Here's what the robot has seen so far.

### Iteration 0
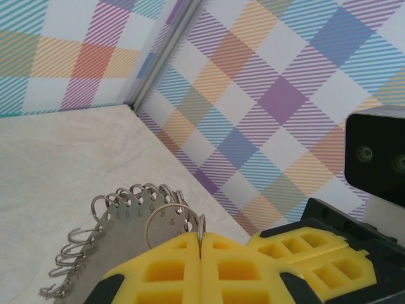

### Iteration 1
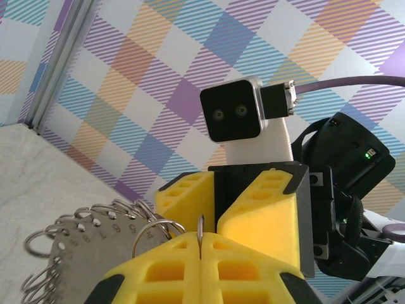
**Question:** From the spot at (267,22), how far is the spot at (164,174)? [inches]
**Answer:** 18.1 inches.

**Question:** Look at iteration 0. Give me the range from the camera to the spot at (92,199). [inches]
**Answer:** 18.1 inches.

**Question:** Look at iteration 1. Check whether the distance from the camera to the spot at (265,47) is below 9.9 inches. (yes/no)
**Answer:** No.

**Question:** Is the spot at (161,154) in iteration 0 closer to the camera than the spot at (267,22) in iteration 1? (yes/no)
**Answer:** No.

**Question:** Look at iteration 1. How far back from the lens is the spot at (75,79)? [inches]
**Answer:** 26.5 inches.

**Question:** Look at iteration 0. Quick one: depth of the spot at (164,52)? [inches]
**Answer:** 27.6 inches.

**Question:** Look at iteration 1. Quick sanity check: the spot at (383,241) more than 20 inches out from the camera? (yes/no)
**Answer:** No.

